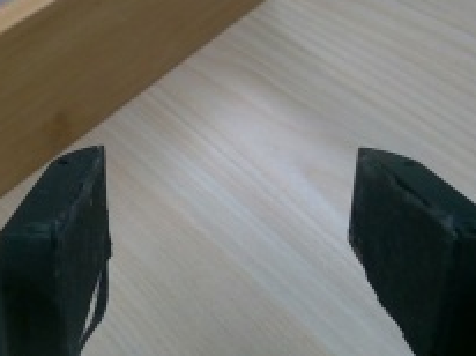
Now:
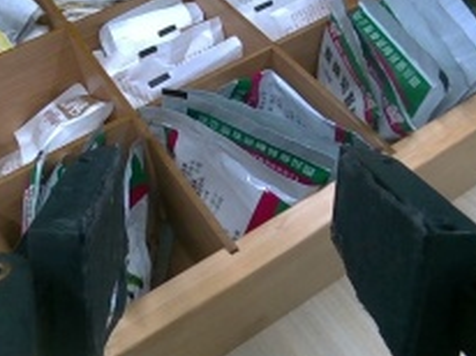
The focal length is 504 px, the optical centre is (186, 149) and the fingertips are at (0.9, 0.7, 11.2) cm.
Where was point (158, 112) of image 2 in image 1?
out of view
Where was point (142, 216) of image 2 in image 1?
out of view
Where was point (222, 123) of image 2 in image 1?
out of view
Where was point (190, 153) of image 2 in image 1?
out of view
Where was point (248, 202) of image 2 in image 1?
out of view
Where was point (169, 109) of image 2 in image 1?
out of view
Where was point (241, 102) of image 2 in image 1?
out of view
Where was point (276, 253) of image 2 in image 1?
[27, 12]
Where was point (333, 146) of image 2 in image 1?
out of view
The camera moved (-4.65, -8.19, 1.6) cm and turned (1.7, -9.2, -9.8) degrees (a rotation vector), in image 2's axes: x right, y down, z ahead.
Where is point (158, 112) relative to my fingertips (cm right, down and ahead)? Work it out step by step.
Match in image 1: out of view, so can't triangulate
Depth by eye ≈ 20.2 cm
Right of the camera = (x - centre x) · depth / focal length = (158 - 186) · 20.2 / 504 = -1.1 cm
Down from the camera = (y - centre y) · depth / focal length = (112 - 149) · 20.2 / 504 = -1.5 cm
From the fingertips = (right, down, depth) - fingertips = (-1.1, -1.5, 20.2) - (0.9, 0.7, 11.2) = (-2.0, -2.2, 9.0) cm
Would closing now pinch that exact spot? no
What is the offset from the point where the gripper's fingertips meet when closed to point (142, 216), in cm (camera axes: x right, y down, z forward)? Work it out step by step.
Match in image 1: out of view, so can't triangulate
Depth by eye ≈ 19.8 cm
Right of the camera = (x - centre x) · depth / focal length = (142 - 186) · 19.8 / 504 = -1.7 cm
Down from the camera = (y - centre y) · depth / focal length = (216 - 149) · 19.8 / 504 = 2.6 cm
From the fingertips = (right, down, depth) - fingertips = (-1.7, 2.6, 19.8) - (0.9, 0.7, 11.2) = (-2.6, 1.9, 8.6) cm
Would closing now pinch that exact spot? no
